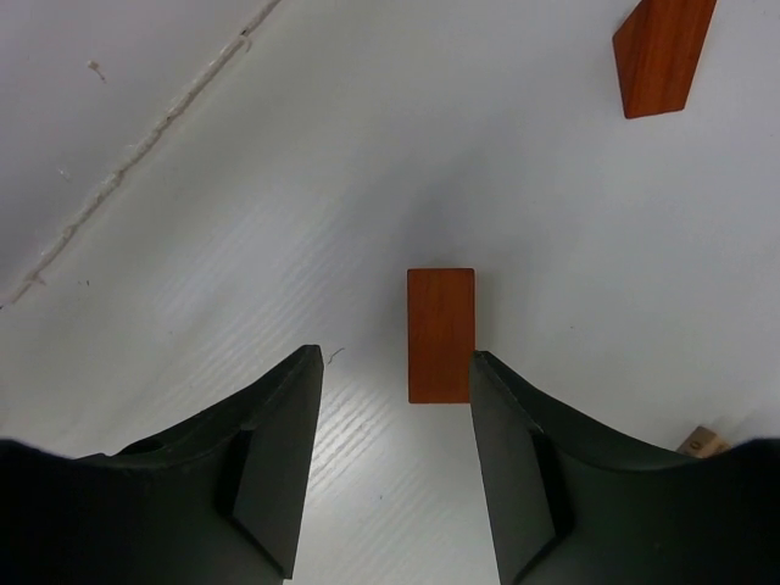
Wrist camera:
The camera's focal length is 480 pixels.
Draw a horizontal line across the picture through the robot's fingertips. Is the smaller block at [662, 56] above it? Yes.
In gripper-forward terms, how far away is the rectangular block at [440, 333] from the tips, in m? Around 0.046 metres.
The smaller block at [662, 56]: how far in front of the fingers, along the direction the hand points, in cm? Around 14.0 centimetres.
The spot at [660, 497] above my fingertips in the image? No.
